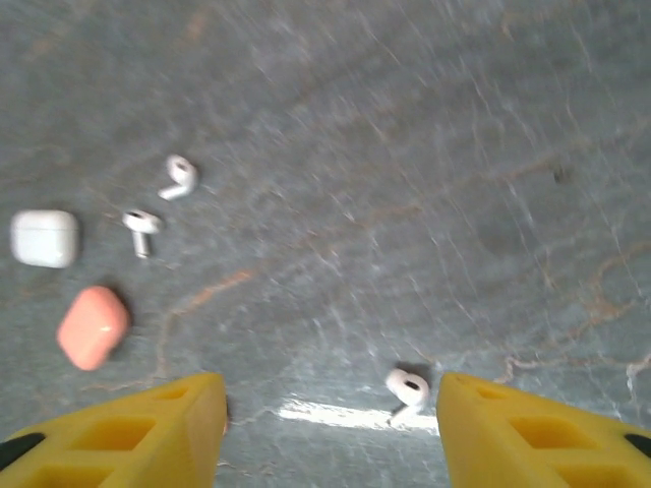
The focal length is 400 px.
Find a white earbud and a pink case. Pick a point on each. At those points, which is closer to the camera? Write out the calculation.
White earbud: at (184, 173), depth ≈ 25.3 cm
Pink case: at (94, 327), depth ≈ 28.0 cm
Compare the depths: 25.3 < 28.0
Closer to the camera: white earbud
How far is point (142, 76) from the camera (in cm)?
28.2
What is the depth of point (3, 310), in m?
0.356
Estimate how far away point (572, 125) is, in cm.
17.7
